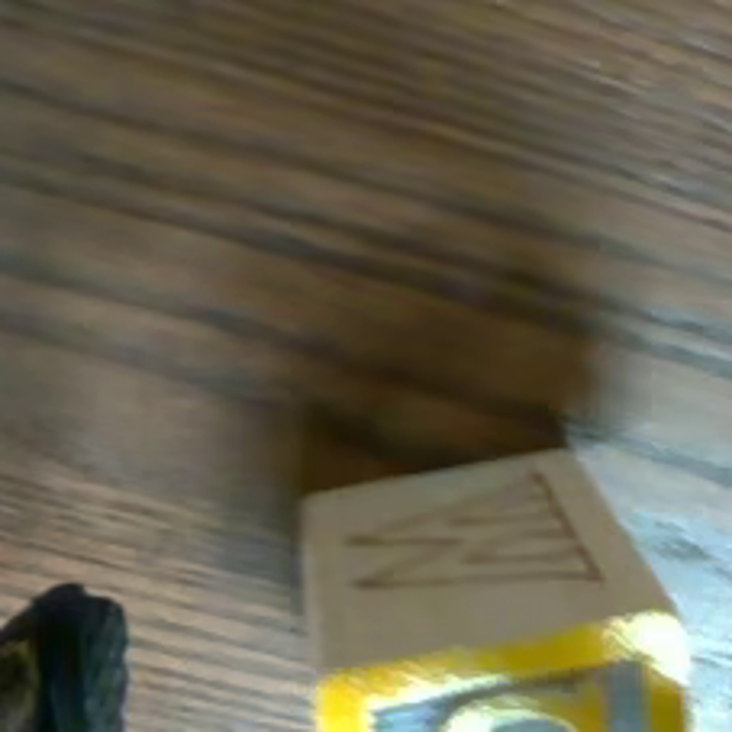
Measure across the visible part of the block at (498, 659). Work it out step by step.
Real size ≈ 3.0 cm
Edge pixels: (319, 677), (685, 642)
Size in pixels = sqrt((685 - 319)^2 + (677 - 642)^2) = 368 px
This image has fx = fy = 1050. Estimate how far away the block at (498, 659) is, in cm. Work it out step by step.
Distance from the camera = focal length * real size / size in pixels = 1050 * 3.0 / 368 = 8.6 cm
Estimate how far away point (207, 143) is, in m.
0.101
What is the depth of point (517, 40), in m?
0.102
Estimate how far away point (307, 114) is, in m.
0.101
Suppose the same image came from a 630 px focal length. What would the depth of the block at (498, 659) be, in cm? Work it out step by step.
Distance from the camera = focal length * real size / size in pixels = 630 * 3.0 / 368 = 5.1 cm
